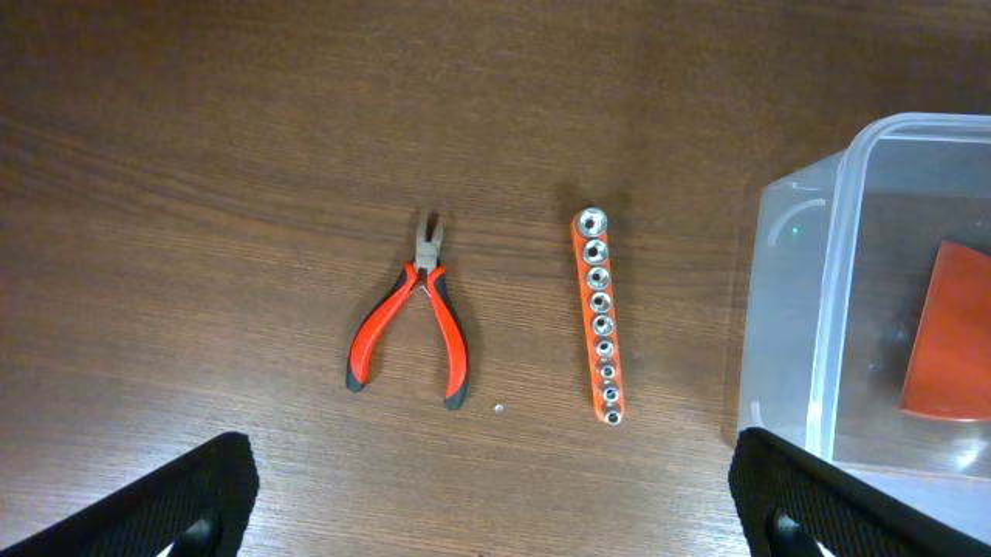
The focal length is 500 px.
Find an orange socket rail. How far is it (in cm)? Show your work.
Location: (590, 240)
Opposite edges: (587, 209), (609, 423)
Span in the image = sqrt((609 - 587)**2 + (423 - 209)**2) = 215 px
True span ~ 12.0 cm
Depth = focal length * true span / span in the image = 500 * 12.0 / 215 = 27.9 cm
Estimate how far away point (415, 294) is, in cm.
29.7
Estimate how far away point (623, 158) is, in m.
0.289
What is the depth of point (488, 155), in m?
0.293
